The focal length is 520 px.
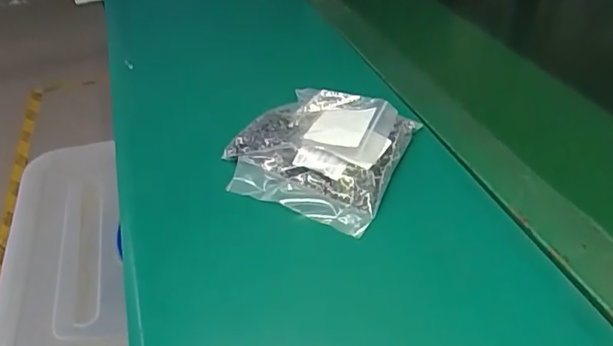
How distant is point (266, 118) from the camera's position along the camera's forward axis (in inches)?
20.01

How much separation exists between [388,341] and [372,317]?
0.029 m

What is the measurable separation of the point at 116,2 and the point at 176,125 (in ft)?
0.789

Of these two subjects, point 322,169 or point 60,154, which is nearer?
point 322,169

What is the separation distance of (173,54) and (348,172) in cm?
59.4

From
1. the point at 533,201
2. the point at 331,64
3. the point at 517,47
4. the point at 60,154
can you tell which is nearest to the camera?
the point at 533,201

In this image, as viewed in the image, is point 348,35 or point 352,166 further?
point 348,35

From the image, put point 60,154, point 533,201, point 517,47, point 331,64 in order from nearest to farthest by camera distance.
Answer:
point 533,201, point 331,64, point 60,154, point 517,47

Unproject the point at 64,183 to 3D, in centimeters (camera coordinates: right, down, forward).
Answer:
(-46.7, 2.1, 101.0)

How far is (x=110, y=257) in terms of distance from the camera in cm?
89.8

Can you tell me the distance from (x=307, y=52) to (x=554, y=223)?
0.545 metres

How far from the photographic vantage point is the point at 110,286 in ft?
2.894

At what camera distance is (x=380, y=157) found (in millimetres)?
451

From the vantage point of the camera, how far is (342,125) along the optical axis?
463mm

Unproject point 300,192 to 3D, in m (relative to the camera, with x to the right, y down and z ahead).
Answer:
(-0.005, 0.017, 0.441)

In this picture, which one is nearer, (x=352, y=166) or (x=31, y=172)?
(x=352, y=166)

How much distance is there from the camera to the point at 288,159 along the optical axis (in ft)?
1.506

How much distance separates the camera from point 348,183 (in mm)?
445

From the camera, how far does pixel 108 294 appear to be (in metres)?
0.874

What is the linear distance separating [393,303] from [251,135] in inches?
8.22

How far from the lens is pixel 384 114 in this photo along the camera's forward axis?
0.486m

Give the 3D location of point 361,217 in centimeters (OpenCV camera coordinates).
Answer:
(4.4, 3.5, 42.0)

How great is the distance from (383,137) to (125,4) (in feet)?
2.127
